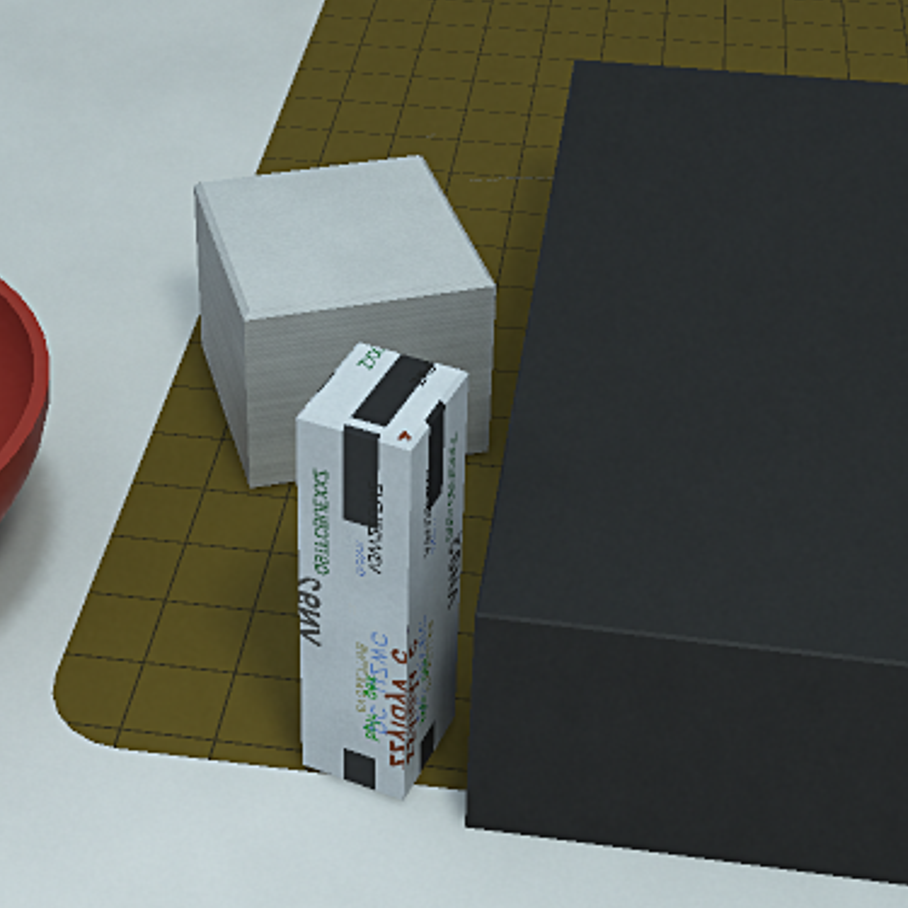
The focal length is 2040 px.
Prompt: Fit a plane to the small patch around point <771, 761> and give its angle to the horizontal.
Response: 90°

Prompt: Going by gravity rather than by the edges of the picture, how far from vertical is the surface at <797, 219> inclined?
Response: 90°

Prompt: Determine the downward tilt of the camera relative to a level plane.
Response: 38°

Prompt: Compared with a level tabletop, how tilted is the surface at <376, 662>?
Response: 90°

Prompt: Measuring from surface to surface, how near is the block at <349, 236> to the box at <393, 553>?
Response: 0.057 m

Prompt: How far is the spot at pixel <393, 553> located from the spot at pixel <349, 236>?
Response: 0.108 m

